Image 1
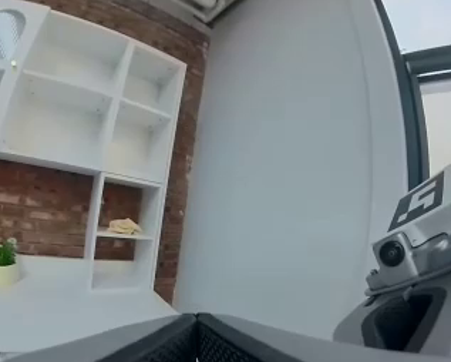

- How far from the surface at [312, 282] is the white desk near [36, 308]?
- 0.954 meters.
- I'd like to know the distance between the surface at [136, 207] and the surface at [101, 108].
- 0.562 meters.
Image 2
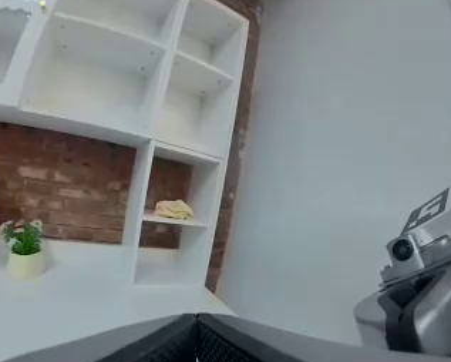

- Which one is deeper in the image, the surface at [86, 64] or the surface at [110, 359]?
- The surface at [86, 64].
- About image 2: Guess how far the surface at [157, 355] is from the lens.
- 0.060 meters.
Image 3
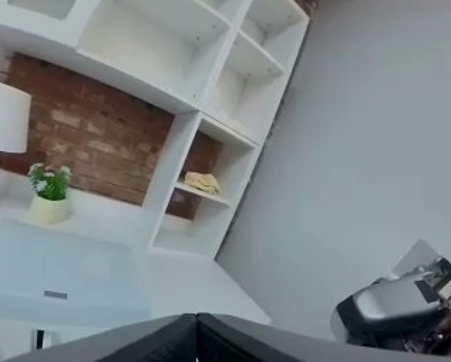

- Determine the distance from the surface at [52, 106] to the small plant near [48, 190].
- 0.386 meters.
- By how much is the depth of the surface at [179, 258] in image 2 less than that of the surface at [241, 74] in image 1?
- 0.333 meters.
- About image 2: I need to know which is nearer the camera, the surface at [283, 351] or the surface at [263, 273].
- The surface at [283, 351].
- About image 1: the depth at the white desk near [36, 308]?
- 0.455 meters.
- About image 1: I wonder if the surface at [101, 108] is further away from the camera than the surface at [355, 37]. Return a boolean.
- True
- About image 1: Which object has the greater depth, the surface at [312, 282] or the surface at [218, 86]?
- The surface at [218, 86].
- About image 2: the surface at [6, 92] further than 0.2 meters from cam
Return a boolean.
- True
